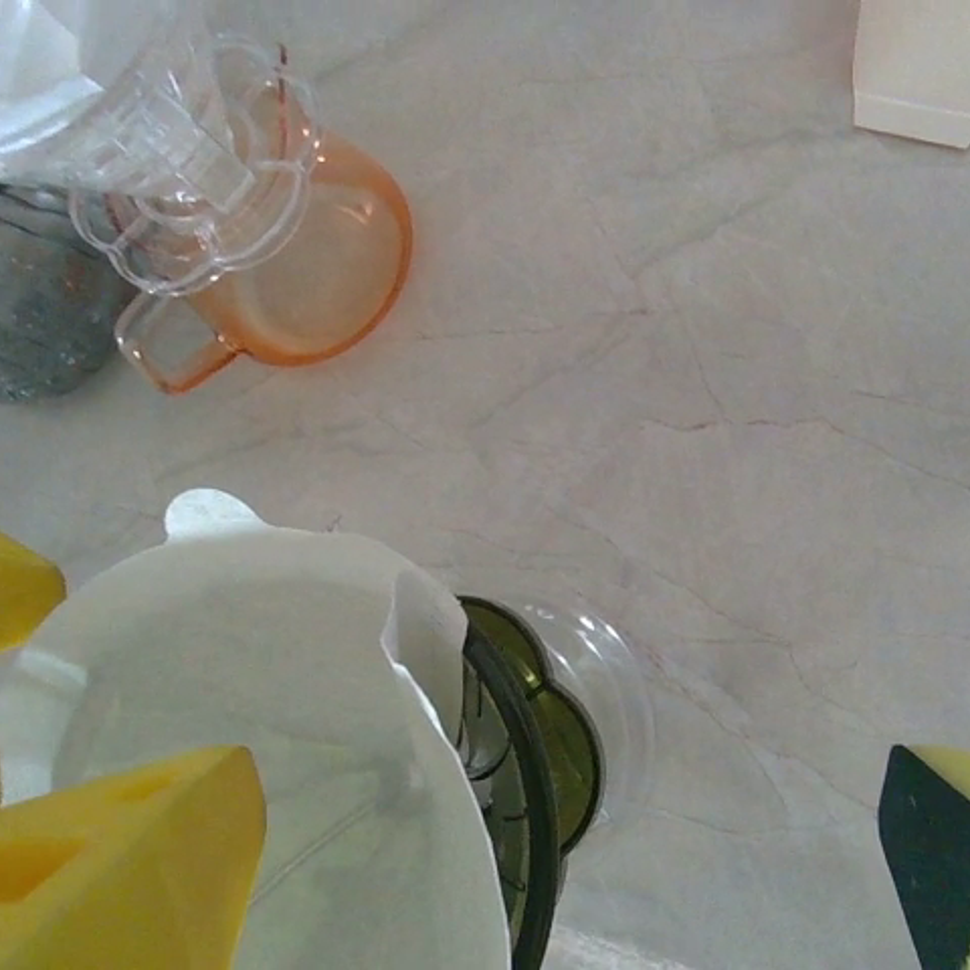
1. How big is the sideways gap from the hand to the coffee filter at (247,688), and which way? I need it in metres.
Left: 0.062 metres.
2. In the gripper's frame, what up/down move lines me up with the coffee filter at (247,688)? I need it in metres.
Down: 0.029 metres.
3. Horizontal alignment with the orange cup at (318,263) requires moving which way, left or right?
Left.
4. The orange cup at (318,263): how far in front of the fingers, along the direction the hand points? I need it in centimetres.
Around 30.6 centimetres.
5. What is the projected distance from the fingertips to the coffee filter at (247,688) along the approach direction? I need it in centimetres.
Around 5.1 centimetres.
